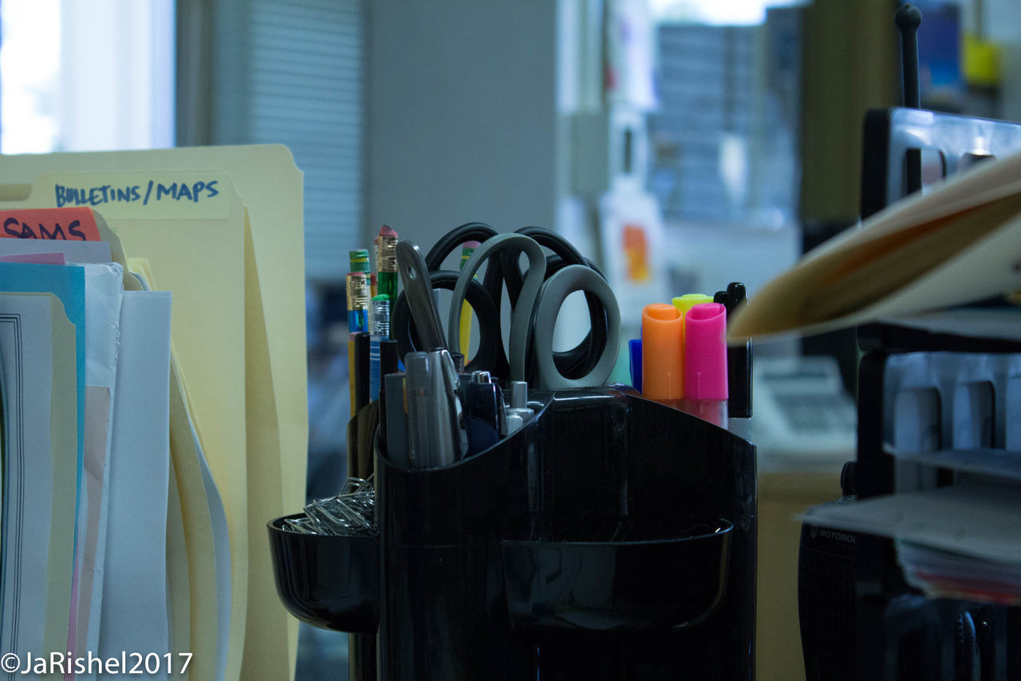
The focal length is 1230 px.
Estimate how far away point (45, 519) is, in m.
0.495
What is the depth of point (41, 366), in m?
0.496
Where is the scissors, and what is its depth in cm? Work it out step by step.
Pixel: (526, 306)
Edges: (426, 263), (616, 347)
Span in pixels = √((616 − 426)² + (347 − 263)²) = 208 px
True span ≈ 9.0 cm
Distance from the camera = focal length × true span / span in pixels = 1230 × 9.0 / 208 = 53.2 cm
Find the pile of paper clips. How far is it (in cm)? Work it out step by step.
Pixel: (341, 512)
Edges: (288, 529), (375, 499)
Span in pixels = √((375 − 288)² + (529 − 499)²) = 92 px
True span ≈ 3.8 cm
Distance from the camera = focal length × true span / span in pixels = 1230 × 3.8 / 92 = 50.8 cm
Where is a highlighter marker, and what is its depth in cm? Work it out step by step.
Pixel: (706, 363)
Edges: (704, 303), (707, 419)
Span in pixels = √((707 − 704)² + (419 − 303)²) = 116 px
True span ≈ 4.9 cm
Distance from the camera = focal length × true span / span in pixels = 1230 × 4.9 / 116 = 52.0 cm
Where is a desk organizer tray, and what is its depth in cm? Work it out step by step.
Pixel: (327, 578)
Edges: (268, 526), (378, 618)
Span in pixels = √((378 − 268)² + (618 − 526)²) = 143 px
True span ≈ 5.8 cm
Distance from the camera = focal length × true span / span in pixels = 1230 × 5.8 / 143 = 49.9 cm
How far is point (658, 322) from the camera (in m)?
0.520
